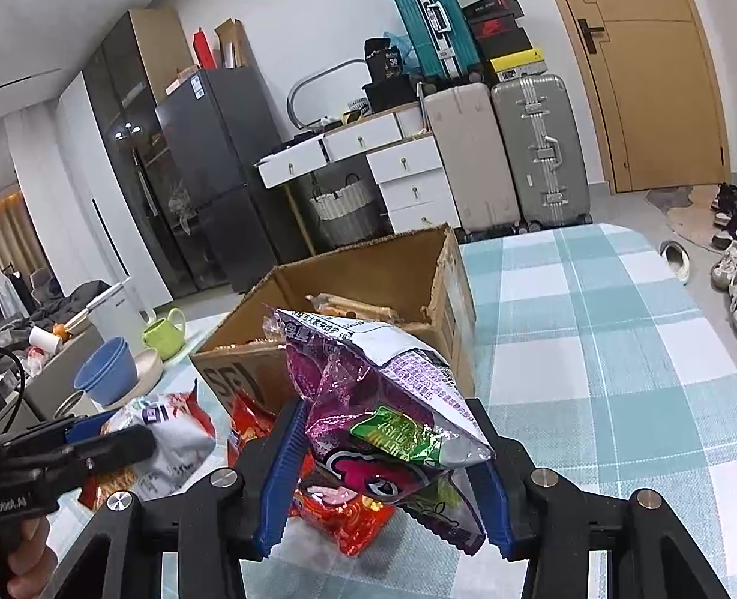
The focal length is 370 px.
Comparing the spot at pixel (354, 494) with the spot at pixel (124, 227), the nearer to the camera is the spot at pixel (354, 494).
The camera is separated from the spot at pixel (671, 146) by 2.01 m.
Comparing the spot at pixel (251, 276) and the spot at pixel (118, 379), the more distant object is the spot at pixel (251, 276).
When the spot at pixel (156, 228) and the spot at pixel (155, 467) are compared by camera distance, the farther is the spot at pixel (156, 228).
